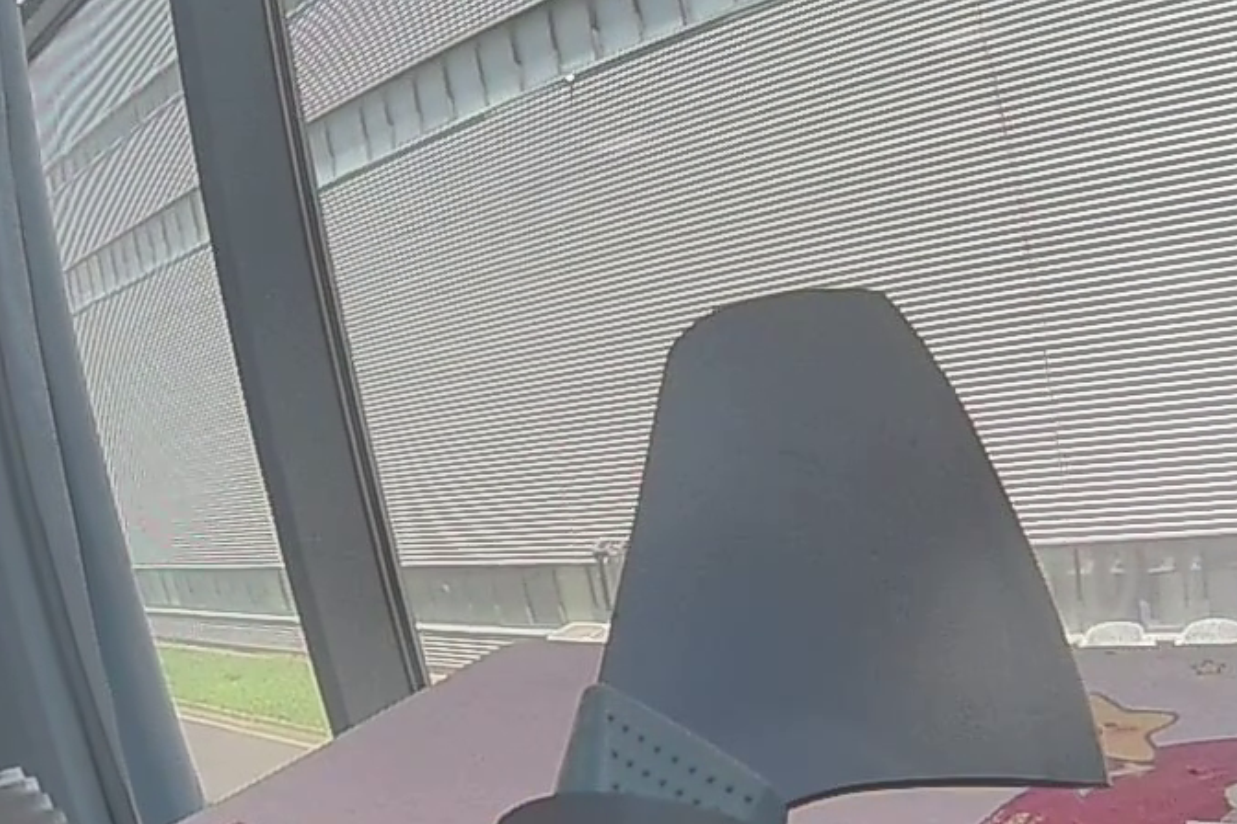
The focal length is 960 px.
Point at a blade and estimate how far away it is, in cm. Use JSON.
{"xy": [834, 602], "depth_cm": 11.6}
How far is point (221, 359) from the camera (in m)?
1.76
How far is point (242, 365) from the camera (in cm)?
147.3
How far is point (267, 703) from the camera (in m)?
2.02
